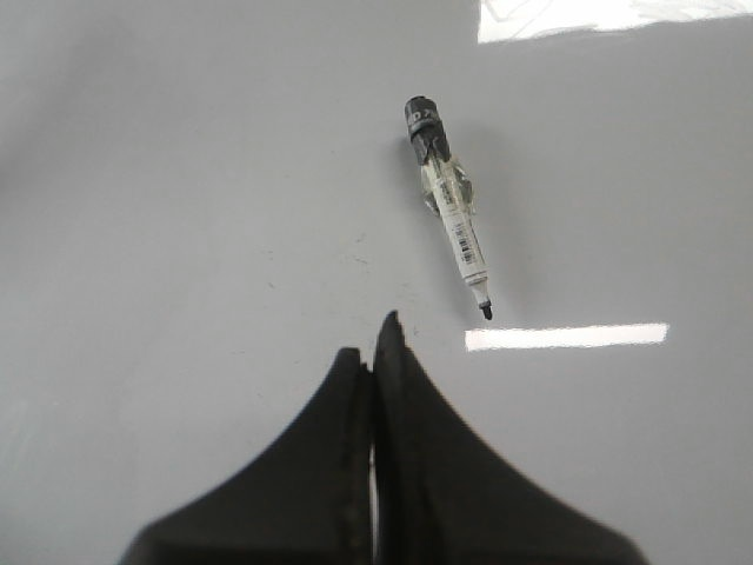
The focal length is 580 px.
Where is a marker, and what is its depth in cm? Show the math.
Position in the image: (450, 208)
Edge pixels: (424, 97), (476, 304)
Size in the image = sqrt((476 - 424)**2 + (304 - 97)**2) = 213 px
Physical size ~ 12.6 cm
Distance from the camera = focal length * physical size / size in the image = 580 * 12.6 / 213 = 34.3 cm
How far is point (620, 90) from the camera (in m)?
0.360
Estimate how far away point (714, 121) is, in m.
0.350
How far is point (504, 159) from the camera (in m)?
0.358
